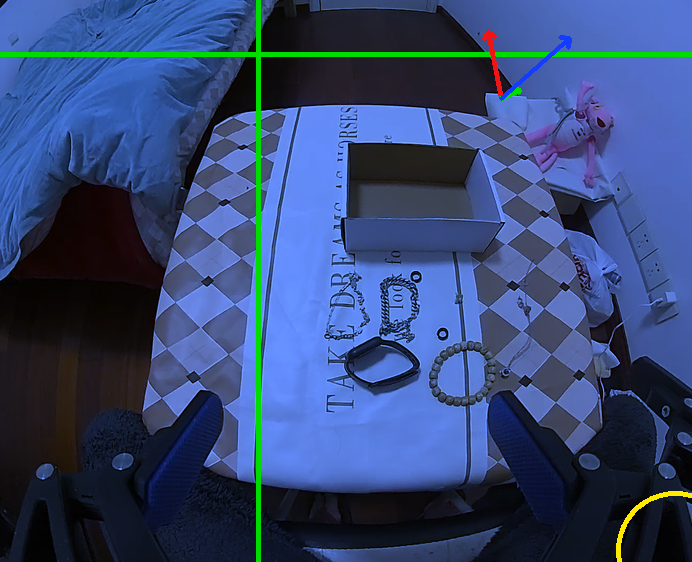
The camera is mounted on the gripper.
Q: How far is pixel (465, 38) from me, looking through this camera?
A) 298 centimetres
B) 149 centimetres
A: B) 149 centimetres
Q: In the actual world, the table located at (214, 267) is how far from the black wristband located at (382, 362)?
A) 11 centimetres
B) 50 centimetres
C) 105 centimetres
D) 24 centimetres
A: D) 24 centimetres
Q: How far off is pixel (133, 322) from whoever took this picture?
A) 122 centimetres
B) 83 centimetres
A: B) 83 centimetres
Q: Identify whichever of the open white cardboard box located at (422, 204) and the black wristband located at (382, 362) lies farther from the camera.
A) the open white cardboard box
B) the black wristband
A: A) the open white cardboard box
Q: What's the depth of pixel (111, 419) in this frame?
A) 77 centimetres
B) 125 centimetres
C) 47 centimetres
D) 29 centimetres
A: D) 29 centimetres
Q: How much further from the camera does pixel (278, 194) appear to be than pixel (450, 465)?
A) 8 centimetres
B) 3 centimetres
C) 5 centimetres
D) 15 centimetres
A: D) 15 centimetres
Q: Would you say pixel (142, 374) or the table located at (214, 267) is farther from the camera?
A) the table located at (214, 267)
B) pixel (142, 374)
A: B) pixel (142, 374)
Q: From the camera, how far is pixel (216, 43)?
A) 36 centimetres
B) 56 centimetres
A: B) 56 centimetres
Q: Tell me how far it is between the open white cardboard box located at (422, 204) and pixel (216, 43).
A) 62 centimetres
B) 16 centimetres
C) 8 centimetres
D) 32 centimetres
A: A) 62 centimetres
